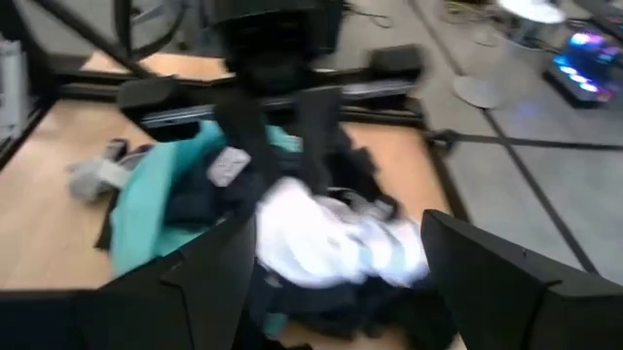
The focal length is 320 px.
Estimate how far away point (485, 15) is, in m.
3.424
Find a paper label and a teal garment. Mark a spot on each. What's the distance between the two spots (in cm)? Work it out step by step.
Paper label: pixel (230, 163), depth ≈ 39.4 cm
Teal garment: pixel (143, 241), depth ≈ 36.1 cm
Gap across the image ≈ 12.8 cm
Depth gap = 39.4 - 36.1 = 3.3 cm
Distance = sqrt(gap across the image^2 + depth gap^2) = sqrt(12.8^2 + 3.3^2) = 13.2 cm
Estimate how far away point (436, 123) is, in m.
2.094
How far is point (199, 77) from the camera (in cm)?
69.3
